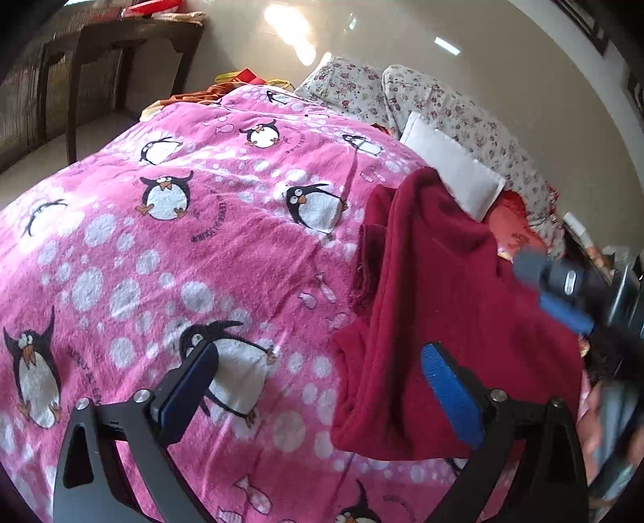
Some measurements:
Prompt: Find the distance between the point at (x=260, y=250) and the point at (x=383, y=261). Give it in inches.
Response: approx. 3.1 inches

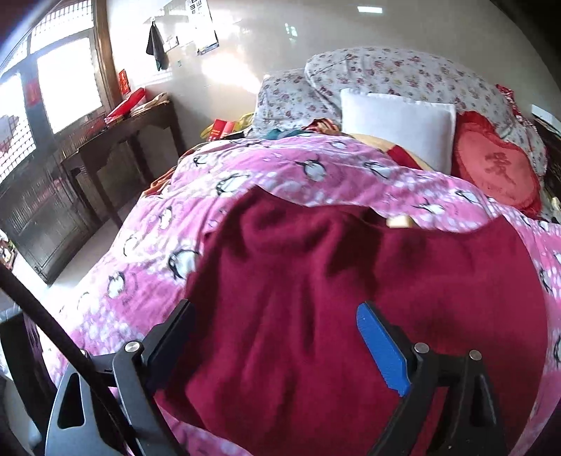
Prompt: Find the distance between the point at (x=244, y=87) and the point at (x=324, y=136). Give it in inches.
Response: approx. 38.5 inches

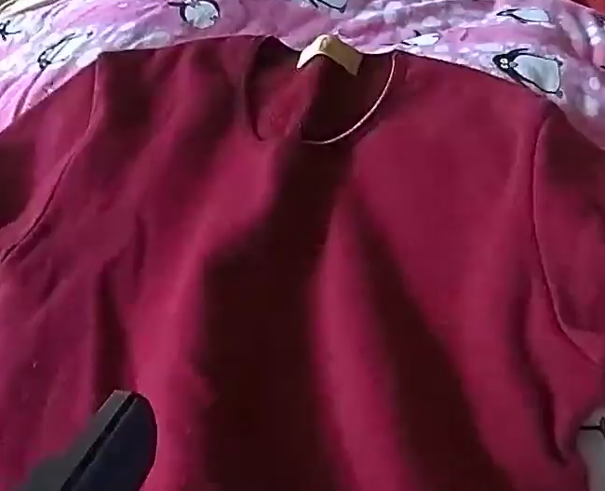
Prompt: Find the distance between the point at (x=463, y=459) and the point at (x=159, y=250). Give it in inches.
Response: approx. 7.6 inches

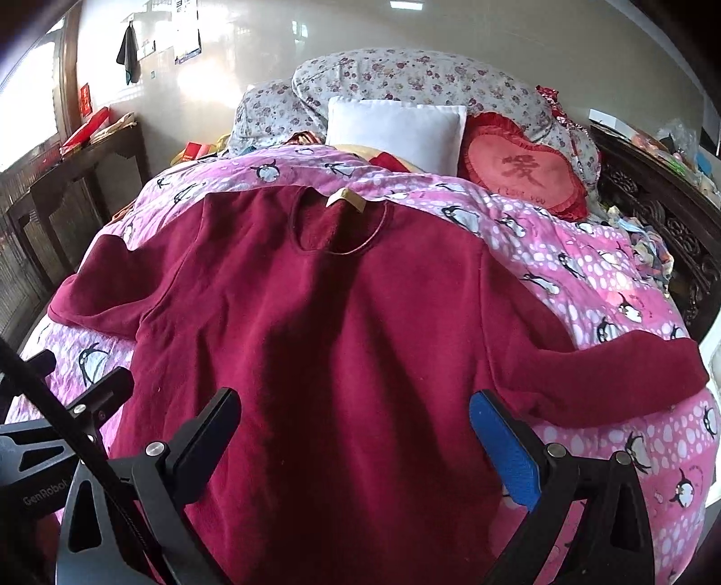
Prompt: Find the distance between the point at (x=472, y=393) and the point at (x=298, y=464). Give it in inches.
Response: approx. 4.8 inches

